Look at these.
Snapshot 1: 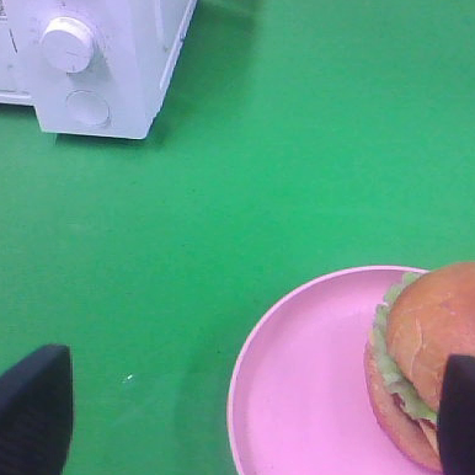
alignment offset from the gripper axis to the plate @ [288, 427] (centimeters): 1.9 to the right / 17.1 down
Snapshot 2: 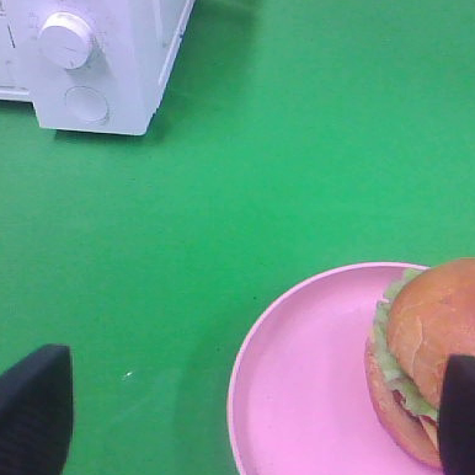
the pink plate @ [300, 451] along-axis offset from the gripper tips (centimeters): 19.1
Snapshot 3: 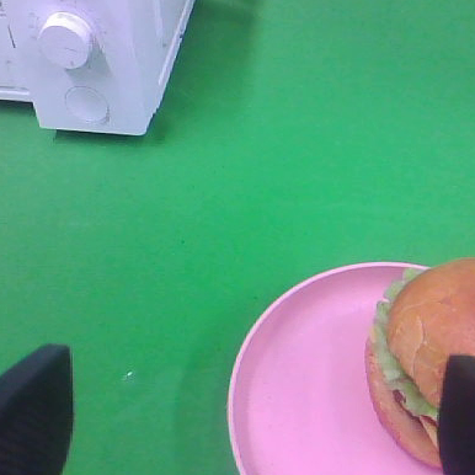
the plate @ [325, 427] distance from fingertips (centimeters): 26.9
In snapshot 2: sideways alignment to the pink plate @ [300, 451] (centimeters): 2.6 to the right
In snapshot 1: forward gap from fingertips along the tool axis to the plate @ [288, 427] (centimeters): 20.4
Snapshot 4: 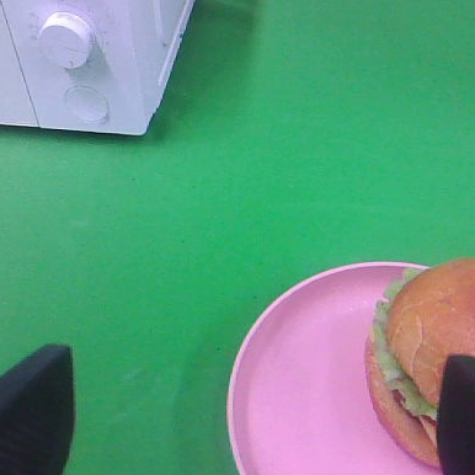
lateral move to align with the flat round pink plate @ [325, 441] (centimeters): 4.1 to the right
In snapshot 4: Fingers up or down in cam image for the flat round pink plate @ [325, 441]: down
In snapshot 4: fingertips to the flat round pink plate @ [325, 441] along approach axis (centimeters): 19.6
